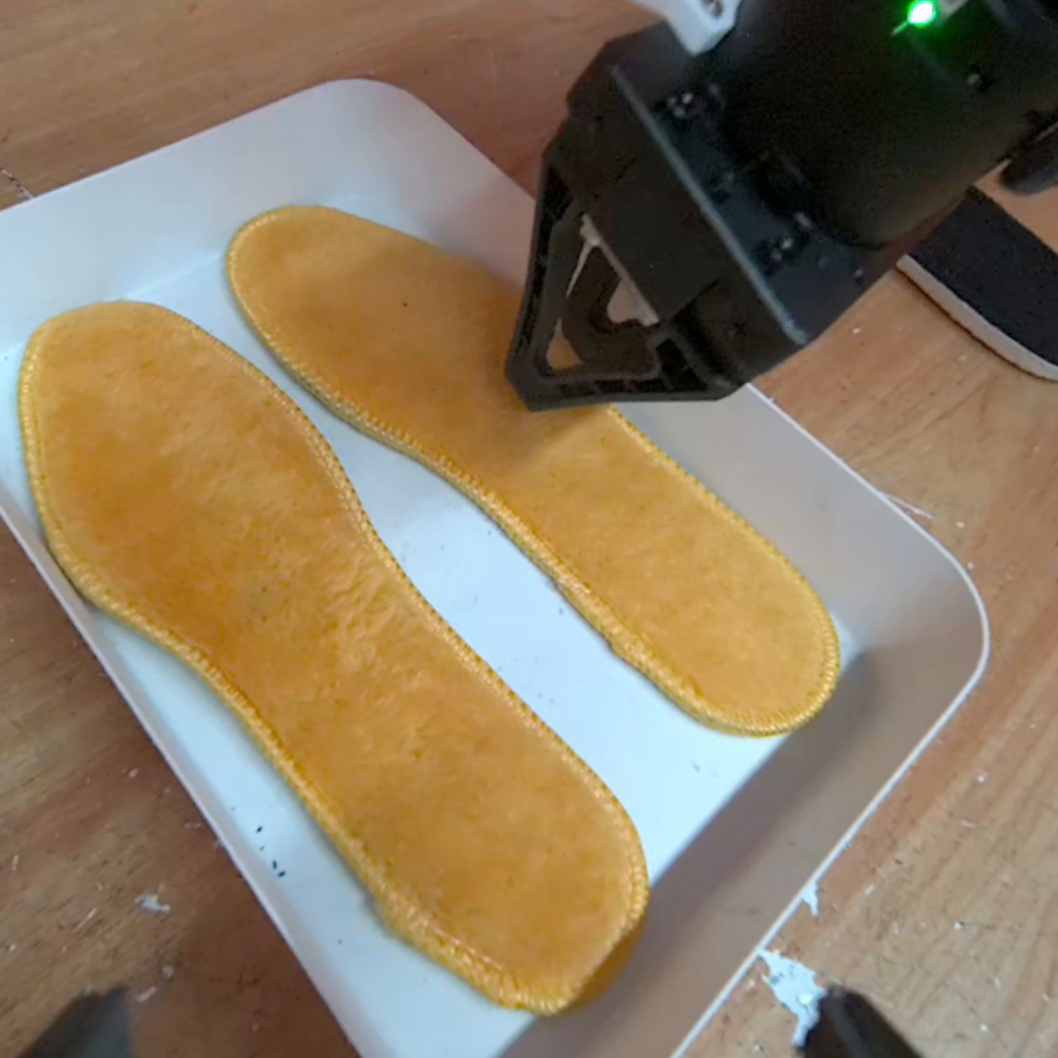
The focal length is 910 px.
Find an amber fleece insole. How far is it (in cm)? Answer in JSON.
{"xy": [213, 536], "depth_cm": 24.7}
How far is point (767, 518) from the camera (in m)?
0.275
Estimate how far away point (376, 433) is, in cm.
27.9
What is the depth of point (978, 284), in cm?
36.3
